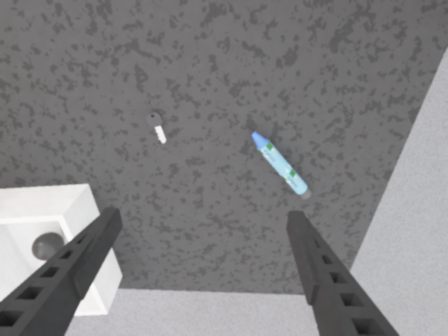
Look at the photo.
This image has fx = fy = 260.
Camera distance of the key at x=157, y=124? Approximately 0.331 metres.
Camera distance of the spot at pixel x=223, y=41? Approximately 0.288 metres.
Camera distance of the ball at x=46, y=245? Approximately 0.383 metres.
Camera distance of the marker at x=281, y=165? Approximately 0.344 metres.
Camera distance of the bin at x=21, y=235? Approximately 0.418 metres.
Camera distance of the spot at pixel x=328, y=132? Approximately 0.341 metres.
